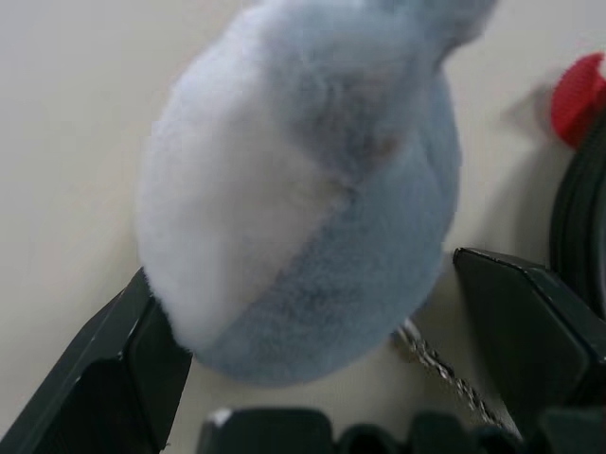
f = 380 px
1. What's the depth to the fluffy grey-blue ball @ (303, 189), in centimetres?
Approximately 5.7 centimetres.
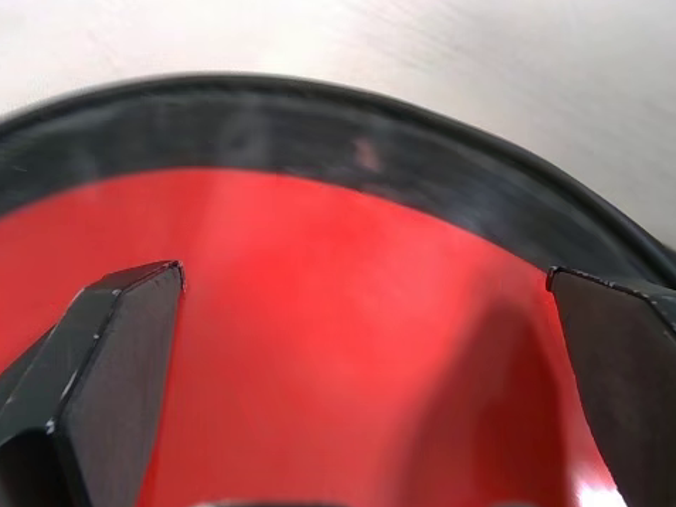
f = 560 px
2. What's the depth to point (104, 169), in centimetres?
Approximately 11.9 centimetres.
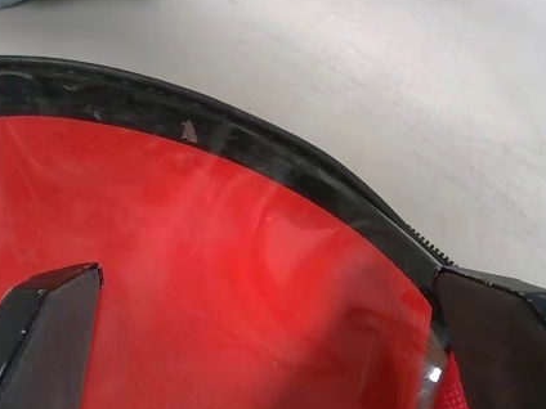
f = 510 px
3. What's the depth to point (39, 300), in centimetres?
Approximately 7.0 centimetres.
